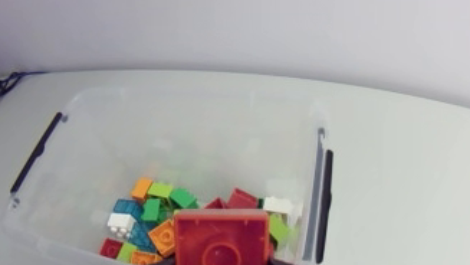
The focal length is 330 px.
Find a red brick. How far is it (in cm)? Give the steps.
Location: (222, 246)
Edge pixels: (174, 257), (272, 257)
Apparent span = 272 - 174 = 98 px
Physical span ~ 3.3 cm
Distance from the camera = focal length * physical span / apparent span = 330 * 3.3 / 98 = 11.1 cm
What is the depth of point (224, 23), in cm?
52.1
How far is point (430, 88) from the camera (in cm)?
49.0
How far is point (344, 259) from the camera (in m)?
0.369
